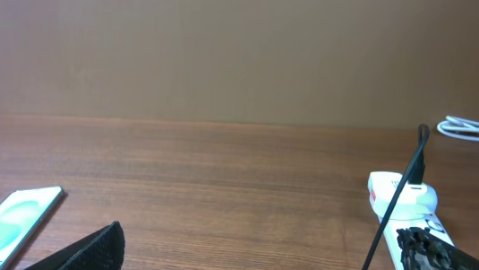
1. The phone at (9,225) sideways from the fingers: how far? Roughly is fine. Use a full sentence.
I need to move sideways to line up with the phone at (9,225), and the move is 0.31m left.
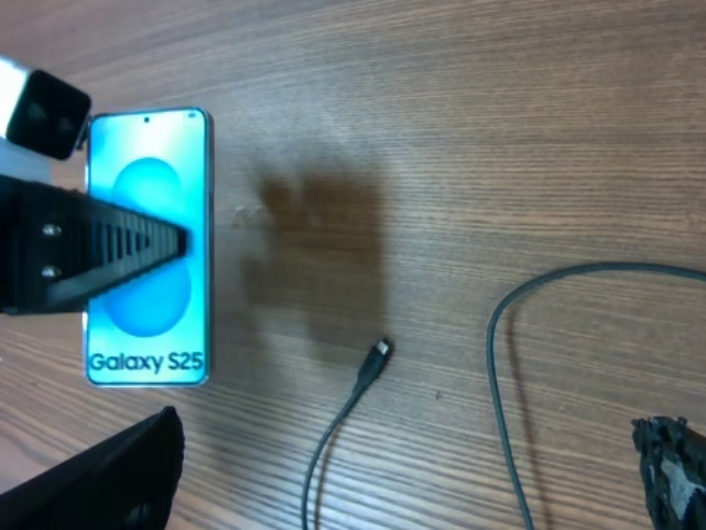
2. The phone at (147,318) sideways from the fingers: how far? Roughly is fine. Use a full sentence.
I need to move sideways to line up with the phone at (147,318), and the move is 0.14m left.
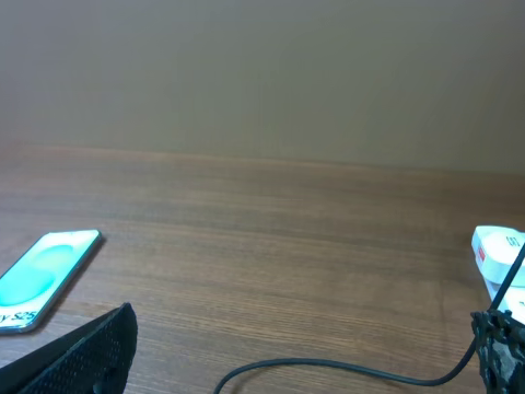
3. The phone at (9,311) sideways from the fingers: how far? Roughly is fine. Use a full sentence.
I need to move sideways to line up with the phone at (9,311), and the move is 0.27m left.
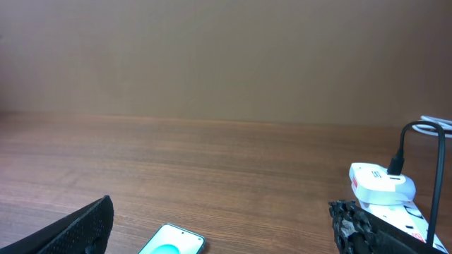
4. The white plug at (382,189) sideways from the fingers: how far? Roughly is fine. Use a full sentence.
I need to move sideways to line up with the white plug at (382,189), and the move is 0.21m right.
